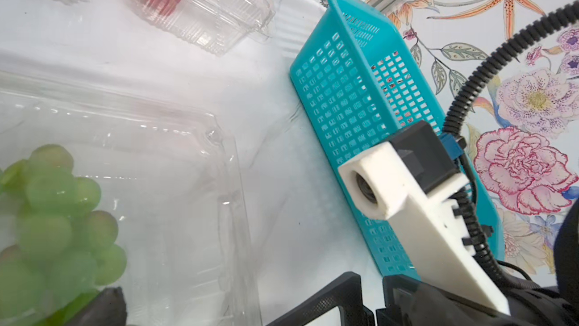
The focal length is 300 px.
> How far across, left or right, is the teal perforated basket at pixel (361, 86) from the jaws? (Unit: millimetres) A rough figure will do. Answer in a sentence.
Relative to the jaws, the side-to-side position of the teal perforated basket is 96 millimetres to the right.
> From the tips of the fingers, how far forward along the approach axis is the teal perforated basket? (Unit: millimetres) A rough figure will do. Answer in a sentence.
In the pointing direction, the distance still to close between the jaws and the teal perforated basket is 240 millimetres.
